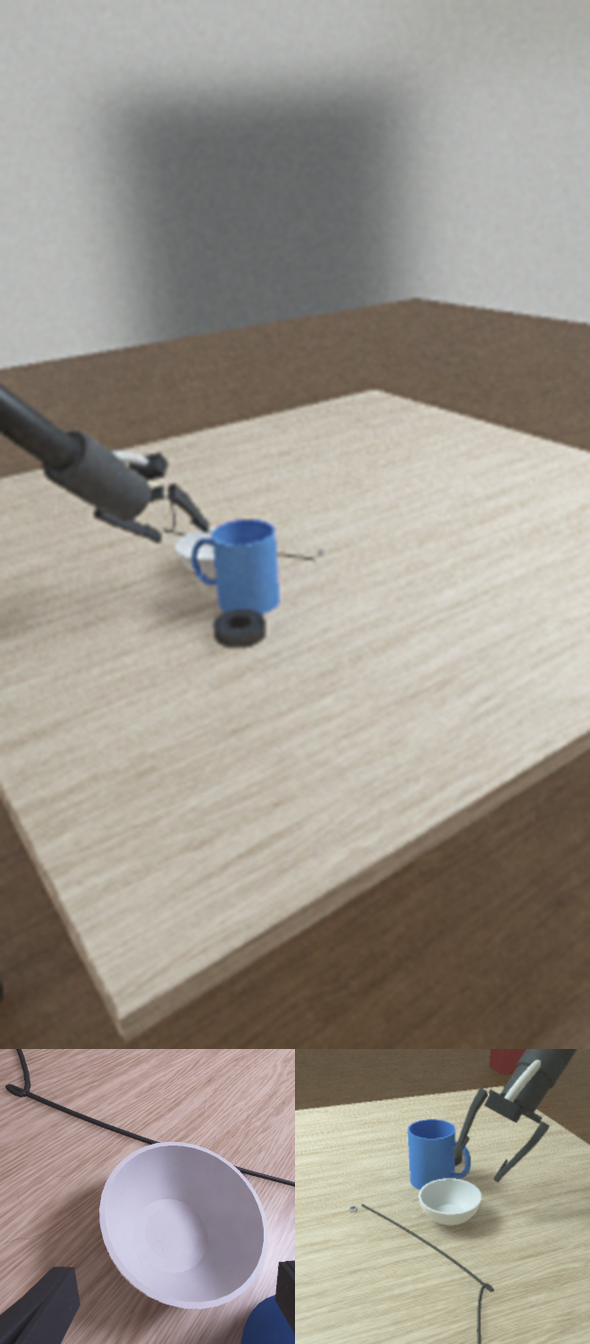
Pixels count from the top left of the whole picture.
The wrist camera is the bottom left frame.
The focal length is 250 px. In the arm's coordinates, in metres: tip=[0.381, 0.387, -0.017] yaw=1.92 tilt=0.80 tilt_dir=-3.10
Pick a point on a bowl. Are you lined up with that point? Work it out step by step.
Bowl: at (183, 1225)
Going straight down, the gripper lands at: (154, 1293)
Offset right in the picture ≈ 0.029 m
Offset up in the picture ≈ 0.051 m
Picture right, in the arm's axes = (cos(yaw), sin(yaw)) = (cos(1.92), sin(1.92)) = (-0.342, 0.940)
Picture up, in the arm's axes = (-sin(yaw), cos(yaw)) = (-0.940, -0.342)
Move = offset right × picture right + offset up × picture up = 0.029 × (-0.342, 0.940) + 0.051 × (-0.940, -0.342) = (-0.058, 0.010) m
New position = tip + move = (0.381, 0.387) + (-0.058, 0.010) = (0.323, 0.397) m
Distance to move = √((-0.058)² + 0.010²) = 0.059 m
Lined up (within 0.02 m)? 0.059 ≥ 0.02, so no
